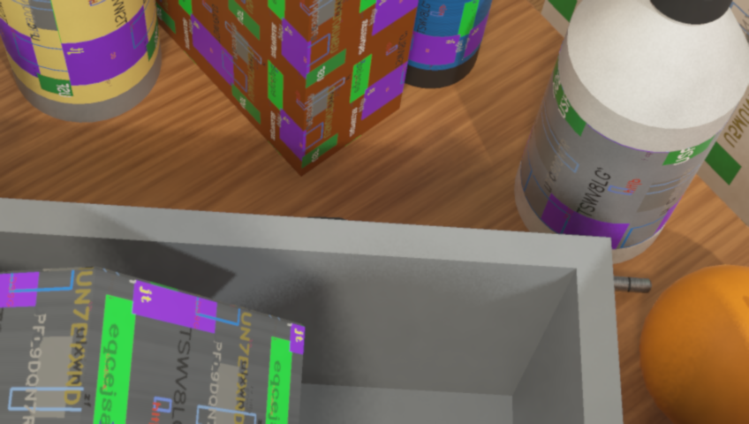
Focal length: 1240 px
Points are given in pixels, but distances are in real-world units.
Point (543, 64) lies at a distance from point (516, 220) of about 8.4 centimetres.
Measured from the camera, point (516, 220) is 53.8 centimetres away.
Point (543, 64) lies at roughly 57.8 centimetres from the camera.
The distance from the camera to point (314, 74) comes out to 47.6 centimetres.
